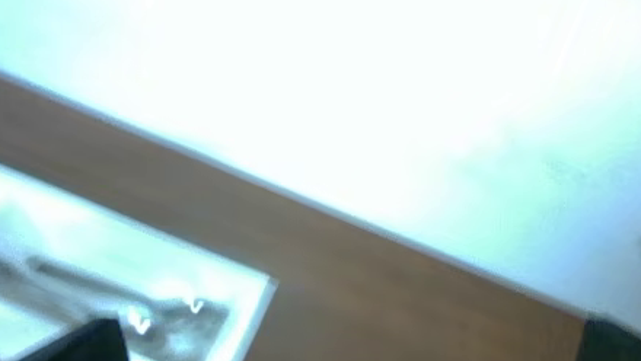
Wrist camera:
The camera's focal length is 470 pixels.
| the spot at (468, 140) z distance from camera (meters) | 0.515 |
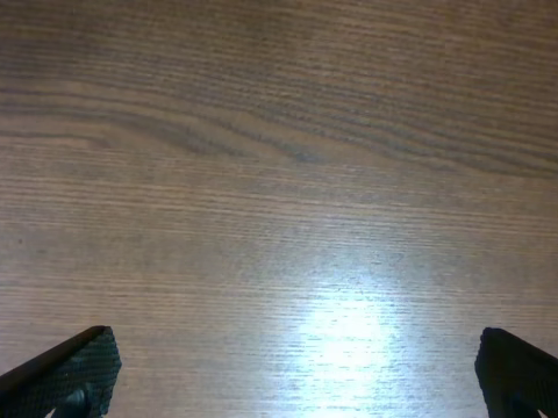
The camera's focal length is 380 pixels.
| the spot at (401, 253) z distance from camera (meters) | 0.206 |
